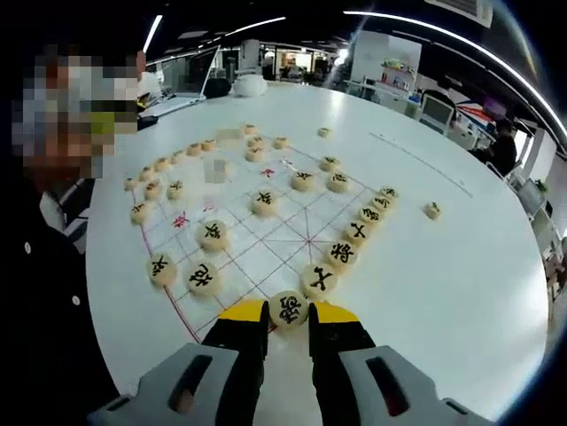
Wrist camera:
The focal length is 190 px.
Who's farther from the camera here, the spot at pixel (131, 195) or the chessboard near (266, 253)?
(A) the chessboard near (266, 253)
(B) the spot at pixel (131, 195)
B
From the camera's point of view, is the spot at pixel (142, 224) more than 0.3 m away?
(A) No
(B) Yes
A
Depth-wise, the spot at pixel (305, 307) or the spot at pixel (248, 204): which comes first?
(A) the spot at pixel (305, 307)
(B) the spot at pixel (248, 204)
A
